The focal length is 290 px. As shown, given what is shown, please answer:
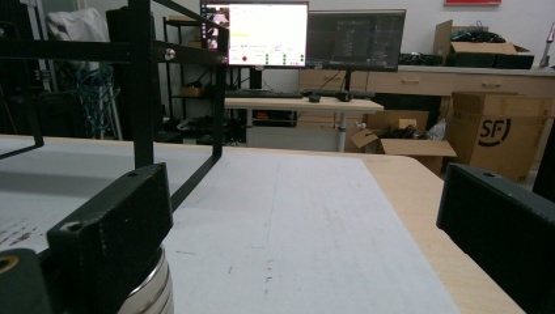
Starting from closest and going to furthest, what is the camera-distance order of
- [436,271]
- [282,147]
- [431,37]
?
1. [436,271]
2. [282,147]
3. [431,37]

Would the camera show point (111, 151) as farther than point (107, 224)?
Yes

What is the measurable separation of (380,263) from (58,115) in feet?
6.868

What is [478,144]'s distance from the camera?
6.461 feet

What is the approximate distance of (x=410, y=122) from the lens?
227.7 cm

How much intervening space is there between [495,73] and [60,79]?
343.3cm

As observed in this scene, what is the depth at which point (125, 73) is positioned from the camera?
2239 millimetres

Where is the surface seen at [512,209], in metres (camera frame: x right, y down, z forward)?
(0.058, 0.013, 0.070)

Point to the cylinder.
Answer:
(149, 293)

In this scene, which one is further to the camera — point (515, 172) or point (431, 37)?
point (431, 37)

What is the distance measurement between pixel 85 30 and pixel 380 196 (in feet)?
9.143

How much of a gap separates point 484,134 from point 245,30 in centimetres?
174.0

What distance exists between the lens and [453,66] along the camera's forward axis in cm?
229.8

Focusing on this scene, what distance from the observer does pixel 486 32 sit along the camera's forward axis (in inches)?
94.96

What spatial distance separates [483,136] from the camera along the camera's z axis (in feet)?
6.409

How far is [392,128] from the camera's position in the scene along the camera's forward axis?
89.51 inches

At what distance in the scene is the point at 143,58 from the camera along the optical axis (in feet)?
0.628

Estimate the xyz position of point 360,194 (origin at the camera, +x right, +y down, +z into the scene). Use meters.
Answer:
(0.093, 0.043, 0.318)
